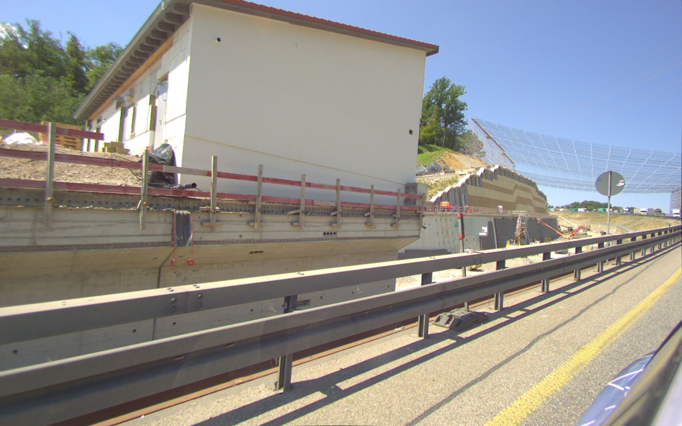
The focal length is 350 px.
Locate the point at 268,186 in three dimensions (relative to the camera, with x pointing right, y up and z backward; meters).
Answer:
(-2.06, 0.66, -10.75)

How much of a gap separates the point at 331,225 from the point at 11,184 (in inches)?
308

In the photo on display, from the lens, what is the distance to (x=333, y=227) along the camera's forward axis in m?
11.8

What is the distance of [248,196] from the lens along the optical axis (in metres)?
9.55

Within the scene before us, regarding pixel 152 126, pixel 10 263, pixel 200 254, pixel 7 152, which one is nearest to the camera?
pixel 7 152

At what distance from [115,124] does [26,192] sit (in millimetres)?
10473

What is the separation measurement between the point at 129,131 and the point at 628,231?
1754cm

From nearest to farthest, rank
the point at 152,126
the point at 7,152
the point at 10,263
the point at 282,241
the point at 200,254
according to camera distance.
the point at 7,152 → the point at 10,263 → the point at 200,254 → the point at 282,241 → the point at 152,126

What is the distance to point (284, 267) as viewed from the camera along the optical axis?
465 inches

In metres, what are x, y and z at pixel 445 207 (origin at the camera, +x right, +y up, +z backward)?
(19.39, 0.23, -62.56)

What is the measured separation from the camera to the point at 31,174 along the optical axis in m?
7.33

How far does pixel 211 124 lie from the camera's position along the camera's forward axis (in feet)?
31.0

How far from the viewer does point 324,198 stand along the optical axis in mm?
12264

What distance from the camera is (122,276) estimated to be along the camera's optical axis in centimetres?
865

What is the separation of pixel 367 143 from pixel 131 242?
8739 millimetres

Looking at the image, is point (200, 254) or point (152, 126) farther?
point (152, 126)

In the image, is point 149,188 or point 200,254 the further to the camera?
point 200,254

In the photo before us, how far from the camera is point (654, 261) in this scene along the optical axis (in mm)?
11213

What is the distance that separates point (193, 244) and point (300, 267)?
15.2 feet

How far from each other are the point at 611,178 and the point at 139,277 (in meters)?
14.0

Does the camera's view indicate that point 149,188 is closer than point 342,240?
Yes

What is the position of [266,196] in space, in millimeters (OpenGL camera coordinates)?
(-1965, 328, -9955)

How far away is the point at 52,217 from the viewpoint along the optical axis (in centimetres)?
688
